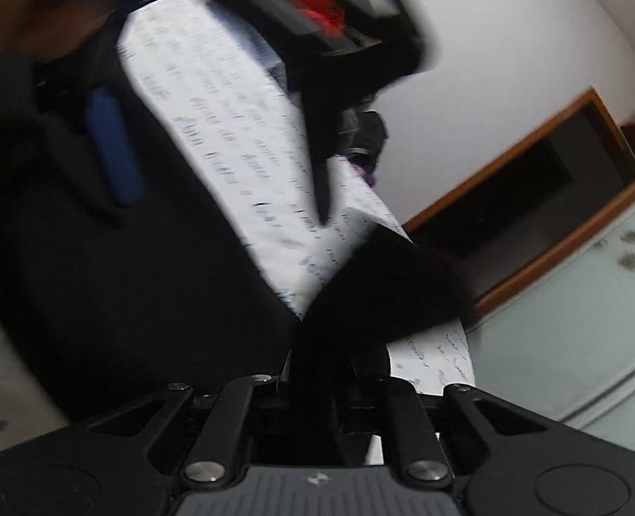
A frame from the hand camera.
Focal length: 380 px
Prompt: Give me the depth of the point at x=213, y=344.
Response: 16.7cm

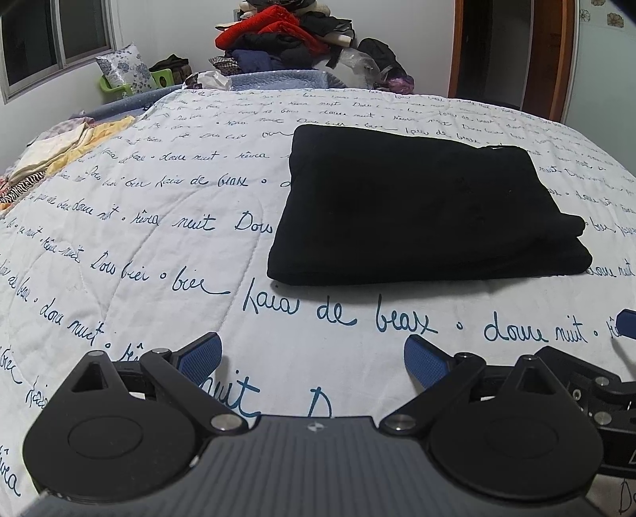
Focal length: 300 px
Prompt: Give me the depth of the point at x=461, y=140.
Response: 37.0cm

